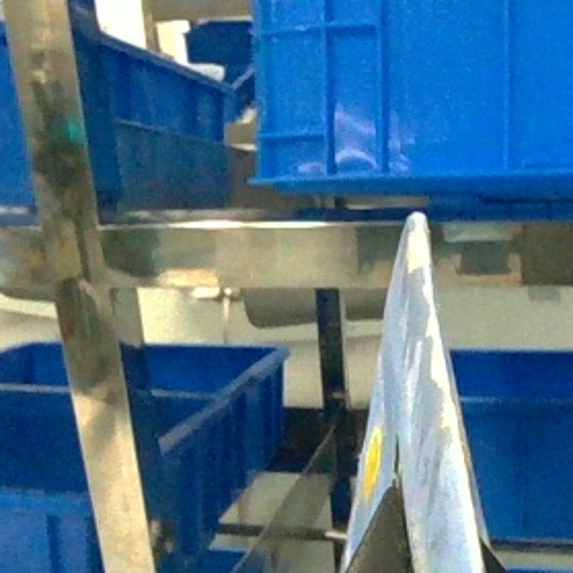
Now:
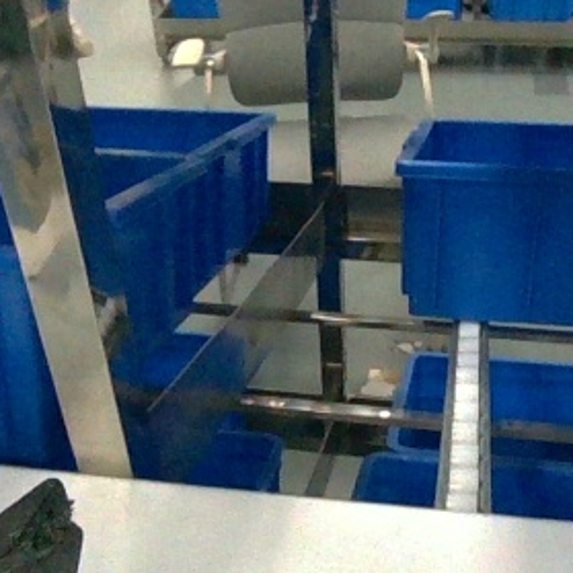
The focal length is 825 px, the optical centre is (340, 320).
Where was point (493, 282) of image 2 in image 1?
[490, 500]
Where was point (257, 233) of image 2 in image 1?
[275, 455]
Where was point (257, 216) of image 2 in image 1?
[274, 440]
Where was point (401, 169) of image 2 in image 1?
hidden
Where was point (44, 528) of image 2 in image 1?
on the gripper
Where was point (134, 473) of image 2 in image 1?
out of view
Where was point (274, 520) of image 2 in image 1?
out of view
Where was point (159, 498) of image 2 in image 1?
out of view
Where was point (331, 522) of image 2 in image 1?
out of view
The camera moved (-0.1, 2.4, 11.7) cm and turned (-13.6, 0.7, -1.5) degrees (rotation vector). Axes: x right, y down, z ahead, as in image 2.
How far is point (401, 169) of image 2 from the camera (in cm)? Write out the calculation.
Same point in image 1: hidden, so can't triangulate
Estimated depth ≈ 82.9 cm
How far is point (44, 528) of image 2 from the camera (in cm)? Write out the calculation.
Same point in image 1: it moves with the camera, so can't triangulate
Estimated depth ≈ 8.8 cm
